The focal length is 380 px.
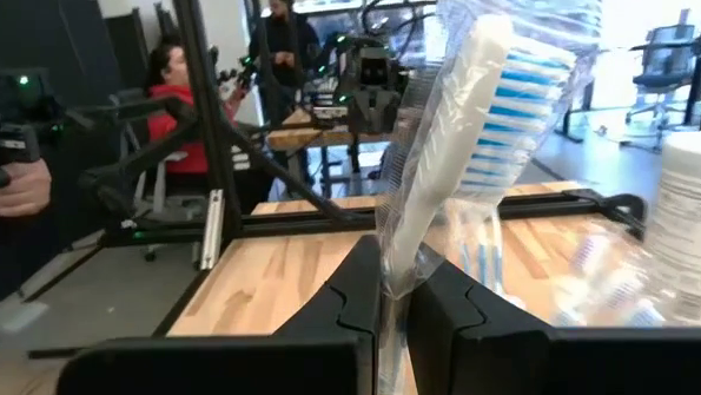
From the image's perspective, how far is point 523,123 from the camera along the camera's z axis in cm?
7.0

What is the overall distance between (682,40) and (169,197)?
4979 mm

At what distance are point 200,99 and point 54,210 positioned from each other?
265.0 cm

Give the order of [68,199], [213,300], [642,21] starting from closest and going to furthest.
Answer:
[213,300] → [68,199] → [642,21]

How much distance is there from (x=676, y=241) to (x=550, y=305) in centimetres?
15.9

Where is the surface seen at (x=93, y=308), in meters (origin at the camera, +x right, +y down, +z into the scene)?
(-1.358, 0.586, 2.052)

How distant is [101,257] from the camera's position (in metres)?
2.597

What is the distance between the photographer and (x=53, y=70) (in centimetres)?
257.9

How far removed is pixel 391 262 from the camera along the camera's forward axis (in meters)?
0.085

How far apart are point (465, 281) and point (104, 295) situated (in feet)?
8.379

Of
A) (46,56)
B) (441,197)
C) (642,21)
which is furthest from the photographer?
(642,21)

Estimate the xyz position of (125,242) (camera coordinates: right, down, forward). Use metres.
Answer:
(-0.464, 0.092, 0.799)

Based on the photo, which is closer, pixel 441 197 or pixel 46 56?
pixel 441 197

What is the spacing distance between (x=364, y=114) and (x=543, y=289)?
34.5 centimetres

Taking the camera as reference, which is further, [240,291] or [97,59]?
[97,59]

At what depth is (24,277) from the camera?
236.2cm

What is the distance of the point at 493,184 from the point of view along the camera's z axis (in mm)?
77

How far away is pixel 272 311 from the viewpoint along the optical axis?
0.544 metres

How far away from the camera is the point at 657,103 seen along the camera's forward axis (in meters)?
3.961

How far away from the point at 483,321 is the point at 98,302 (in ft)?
8.272

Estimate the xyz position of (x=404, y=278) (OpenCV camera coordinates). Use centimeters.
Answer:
(1.2, 1.8, 8.6)

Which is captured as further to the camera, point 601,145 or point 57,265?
point 601,145

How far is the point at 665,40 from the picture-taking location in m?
3.932
